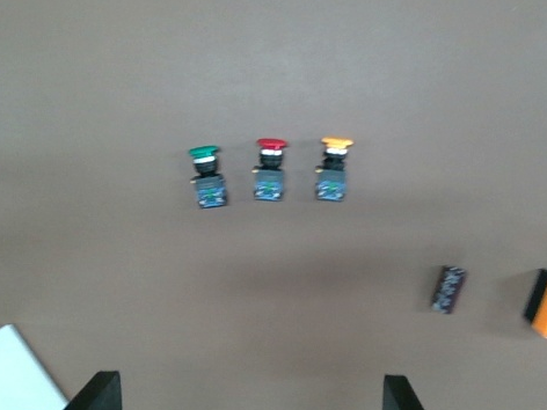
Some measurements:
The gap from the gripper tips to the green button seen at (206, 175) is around 17.7in.
